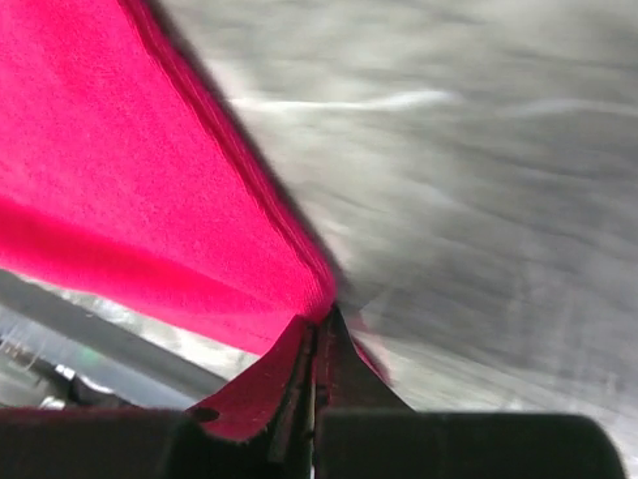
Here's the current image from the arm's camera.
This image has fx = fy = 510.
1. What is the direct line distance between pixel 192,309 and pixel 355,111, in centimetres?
distance from pixel 192,309 to pixel 355,111 is roughly 11.8 cm
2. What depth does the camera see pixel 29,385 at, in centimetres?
Along the camera's viewing axis, pixel 29,385 is 96.9 cm out.
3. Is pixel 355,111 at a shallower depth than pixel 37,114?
yep
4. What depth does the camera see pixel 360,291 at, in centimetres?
The camera depth at pixel 360,291 is 12.9 cm.
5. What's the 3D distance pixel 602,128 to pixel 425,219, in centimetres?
Between pixel 602,128 and pixel 425,219, the distance is 3.6 cm.
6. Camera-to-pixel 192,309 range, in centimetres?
The camera sees pixel 192,309 at a depth of 17.6 cm.
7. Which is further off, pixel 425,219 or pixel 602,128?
Of pixel 425,219 and pixel 602,128, the one with the larger depth is pixel 425,219.
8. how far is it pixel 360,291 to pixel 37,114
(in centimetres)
Measured point to point, pixel 360,291 and pixel 37,114 are 8.6 cm apart.
